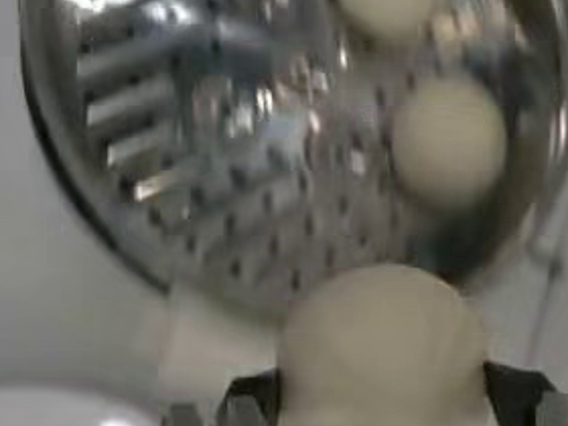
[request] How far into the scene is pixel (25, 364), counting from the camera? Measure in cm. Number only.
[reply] 47
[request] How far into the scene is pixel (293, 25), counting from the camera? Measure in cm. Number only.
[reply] 40
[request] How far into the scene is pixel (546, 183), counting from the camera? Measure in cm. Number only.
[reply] 37
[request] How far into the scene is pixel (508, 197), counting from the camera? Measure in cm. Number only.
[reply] 38
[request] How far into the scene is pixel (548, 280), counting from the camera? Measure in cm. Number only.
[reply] 61
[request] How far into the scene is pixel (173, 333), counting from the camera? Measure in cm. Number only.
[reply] 31
